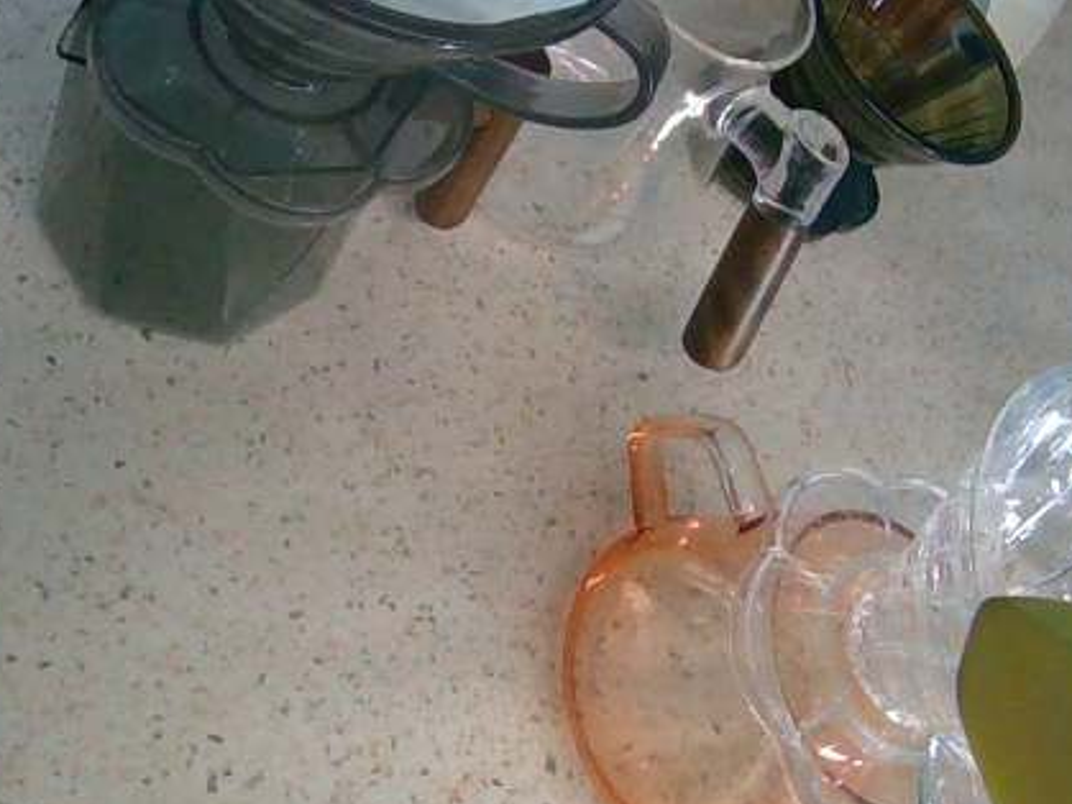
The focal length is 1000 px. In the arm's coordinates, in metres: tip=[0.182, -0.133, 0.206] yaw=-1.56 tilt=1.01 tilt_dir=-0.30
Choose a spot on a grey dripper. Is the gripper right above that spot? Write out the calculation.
Grey dripper: at (351, 3)
Spot straight below the gripper: (129, 731)
Gap right in the image ≈ -0.008 m, after correcting for the viewing angle (in raw pixels, the point is right of the landing spot)
Gap up in the image ≈ 0.097 m
Image right, in the arm's axes = (cos(yaw), sin(yaw)) = (cos(-1.56), sin(-1.56)) = (0.011, -1.000)
Image up, in the arm's axes = (-sin(yaw), cos(yaw)) = (1.000, 0.011)
Move = gap right × image right + gap up × image up = -0.008 × (0.011, -1.000) + 0.097 × (1.000, 0.011) = (0.097, 0.009) m
New position = tip + move = (0.182, -0.133) + (0.097, 0.009) = (0.279, -0.124) m
Distance to move = √(0.097² + 0.009²) = 0.097 m
Lined up (within 0.02 m)? 0.097 ≥ 0.02, so no
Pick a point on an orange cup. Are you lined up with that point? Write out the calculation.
Orange cup: at (671, 682)
Spot straight below the gripper: (129, 731)
Gap right in the image ≈ 0.168 m
Gap up in the image ≈ 0.018 m
Image right, in the arm's axes = (cos(yaw), sin(yaw)) = (cos(-1.56), sin(-1.56)) = (0.011, -1.000)
Image up, in the arm's axes = (-sin(yaw), cos(yaw)) = (1.000, 0.011)
Move = gap right × image right + gap up × image up = 0.168 × (0.011, -1.000) + 0.018 × (1.000, 0.011) = (0.020, -0.168) m
New position = tip + move = (0.182, -0.133) + (0.020, -0.168) = (0.202, -0.301) m
Distance to move = √(0.020² + (-0.168)²) = 0.169 m
Lined up (within 0.02 m)? 0.169 ≥ 0.02, so no
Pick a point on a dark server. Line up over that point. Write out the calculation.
Dark server: at (198, 183)
Spot straight below the gripper: (129, 731)
Gap right in the image ≈ -0.016 m, after correcting for the viewing angle (in raw pixels, the point is right of the landing spot)
Gap up in the image ≈ 0.107 m
Image right, in the arm's axes = (cos(yaw), sin(yaw)) = (cos(-1.56), sin(-1.56)) = (0.011, -1.000)
Image up, in the arm's axes = (-sin(yaw), cos(yaw)) = (1.000, 0.011)
Move = gap right × image right + gap up × image up = -0.016 × (0.011, -1.000) + 0.107 × (1.000, 0.011) = (0.107, 0.017) m
New position = tip + move = (0.182, -0.133) + (0.107, 0.017) = (0.289, -0.116) m
Distance to move = √(0.107² + 0.017²) = 0.108 m
Lined up to begin with (within 0.02 m)? 0.108 ≥ 0.02, so no
